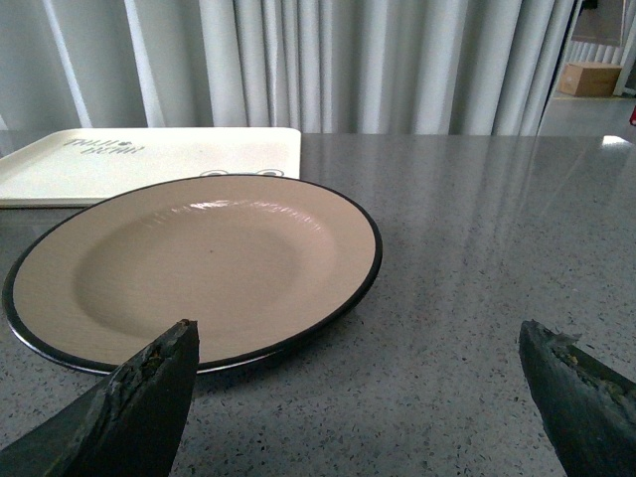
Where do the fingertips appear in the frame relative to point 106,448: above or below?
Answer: above
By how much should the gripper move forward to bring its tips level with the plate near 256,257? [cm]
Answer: 18.0
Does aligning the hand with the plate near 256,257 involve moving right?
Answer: no
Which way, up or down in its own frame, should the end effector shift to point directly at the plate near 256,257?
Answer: down
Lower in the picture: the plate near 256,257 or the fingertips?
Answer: the fingertips
